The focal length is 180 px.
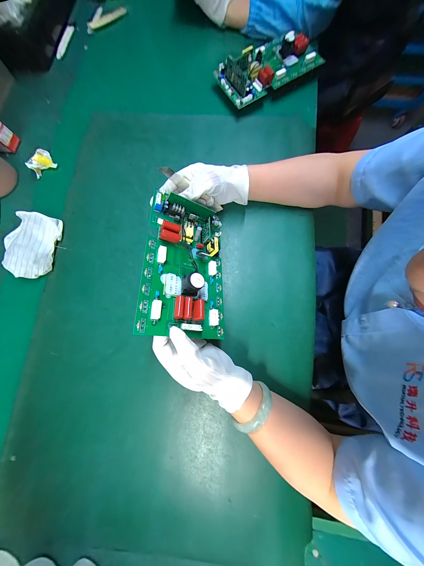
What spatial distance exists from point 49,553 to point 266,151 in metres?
0.836

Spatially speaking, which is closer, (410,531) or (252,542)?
(410,531)

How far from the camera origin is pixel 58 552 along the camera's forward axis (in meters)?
0.274

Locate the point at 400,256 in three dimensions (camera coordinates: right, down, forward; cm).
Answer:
(26.6, -3.7, 25.9)

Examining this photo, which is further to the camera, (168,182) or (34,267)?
(34,267)

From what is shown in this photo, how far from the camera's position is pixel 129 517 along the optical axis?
28.2 centimetres

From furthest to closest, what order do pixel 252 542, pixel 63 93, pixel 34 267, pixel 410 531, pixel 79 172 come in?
pixel 63 93
pixel 79 172
pixel 34 267
pixel 252 542
pixel 410 531

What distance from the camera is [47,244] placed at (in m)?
0.362

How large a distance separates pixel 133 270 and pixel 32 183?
0.315 meters

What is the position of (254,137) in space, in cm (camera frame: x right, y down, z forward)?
(10.1, -34.6, 43.9)

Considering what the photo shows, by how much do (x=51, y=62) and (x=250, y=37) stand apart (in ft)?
1.791

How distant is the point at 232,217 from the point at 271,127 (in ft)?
0.824

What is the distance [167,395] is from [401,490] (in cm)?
29.3

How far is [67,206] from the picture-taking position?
1.281 ft

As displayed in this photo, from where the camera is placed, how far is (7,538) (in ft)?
0.934

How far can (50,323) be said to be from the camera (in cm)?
34.7

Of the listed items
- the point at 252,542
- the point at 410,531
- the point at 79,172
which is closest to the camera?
the point at 410,531

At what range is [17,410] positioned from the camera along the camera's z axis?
1.038 feet

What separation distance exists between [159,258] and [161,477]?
0.343 m

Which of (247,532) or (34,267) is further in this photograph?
(34,267)

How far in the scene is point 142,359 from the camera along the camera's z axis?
12.73 inches

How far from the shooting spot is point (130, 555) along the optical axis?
0.272 meters

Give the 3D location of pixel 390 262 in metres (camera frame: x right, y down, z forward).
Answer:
(0.263, -0.030, 0.271)
